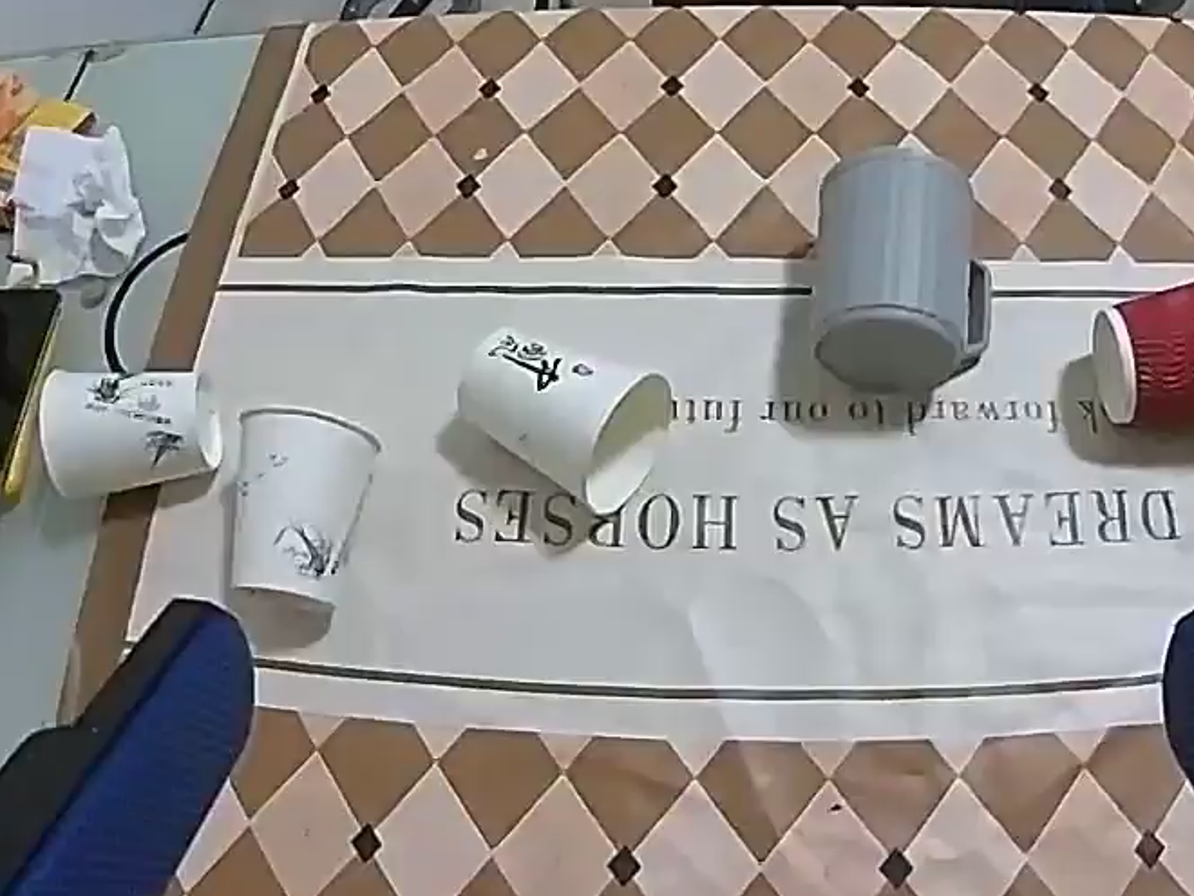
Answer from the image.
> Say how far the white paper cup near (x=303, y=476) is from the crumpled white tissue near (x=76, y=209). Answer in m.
0.311 meters
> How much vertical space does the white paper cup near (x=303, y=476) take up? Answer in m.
0.068 meters
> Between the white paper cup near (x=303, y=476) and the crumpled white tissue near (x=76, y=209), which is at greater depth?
The crumpled white tissue
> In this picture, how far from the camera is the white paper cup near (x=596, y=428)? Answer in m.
0.493 meters
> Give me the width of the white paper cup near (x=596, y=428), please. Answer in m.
0.057 meters
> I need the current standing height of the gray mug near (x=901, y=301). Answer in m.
0.077 meters
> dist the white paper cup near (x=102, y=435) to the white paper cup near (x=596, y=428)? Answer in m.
0.260 meters
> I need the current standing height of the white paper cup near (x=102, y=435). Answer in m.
0.069 meters
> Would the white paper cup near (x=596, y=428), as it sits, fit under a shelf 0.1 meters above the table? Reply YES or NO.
YES
